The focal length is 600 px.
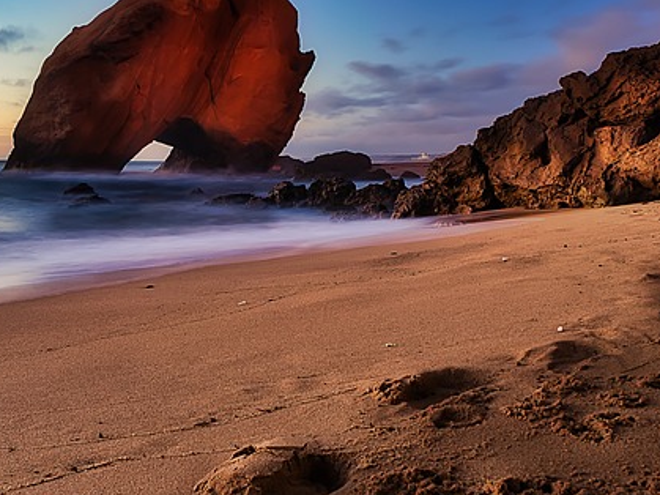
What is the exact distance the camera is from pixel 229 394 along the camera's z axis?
89.0 inches

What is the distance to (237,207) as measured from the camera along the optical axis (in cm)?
1684

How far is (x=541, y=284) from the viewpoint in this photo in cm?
350

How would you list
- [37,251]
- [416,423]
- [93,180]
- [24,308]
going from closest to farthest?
[416,423] → [24,308] → [37,251] → [93,180]

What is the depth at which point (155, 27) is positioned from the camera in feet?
99.1

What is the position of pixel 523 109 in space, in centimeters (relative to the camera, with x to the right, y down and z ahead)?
(384, -273, 1159)

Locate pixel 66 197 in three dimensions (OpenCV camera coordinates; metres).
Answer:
(-8.89, -1.70, 20.61)

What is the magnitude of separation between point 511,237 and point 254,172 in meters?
32.9

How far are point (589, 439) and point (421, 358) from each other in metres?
0.88

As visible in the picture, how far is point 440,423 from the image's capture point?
1.81 meters

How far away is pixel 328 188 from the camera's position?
16274 mm

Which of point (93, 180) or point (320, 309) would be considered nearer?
point (320, 309)

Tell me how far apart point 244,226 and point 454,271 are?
9.48 metres

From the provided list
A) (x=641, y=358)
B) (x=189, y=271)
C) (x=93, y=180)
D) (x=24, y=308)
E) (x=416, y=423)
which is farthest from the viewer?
(x=93, y=180)

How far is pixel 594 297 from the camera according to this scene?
10.1ft

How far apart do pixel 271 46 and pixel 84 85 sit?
10624mm

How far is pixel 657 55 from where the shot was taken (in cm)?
1012

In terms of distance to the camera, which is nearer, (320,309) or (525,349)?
(525,349)

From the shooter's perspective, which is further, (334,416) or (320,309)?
(320,309)

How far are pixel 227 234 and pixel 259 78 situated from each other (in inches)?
991

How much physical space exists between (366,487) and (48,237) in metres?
11.8

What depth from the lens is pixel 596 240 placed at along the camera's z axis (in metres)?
4.93

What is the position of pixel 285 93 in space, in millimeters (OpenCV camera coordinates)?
(-2687, -9457, 36611)
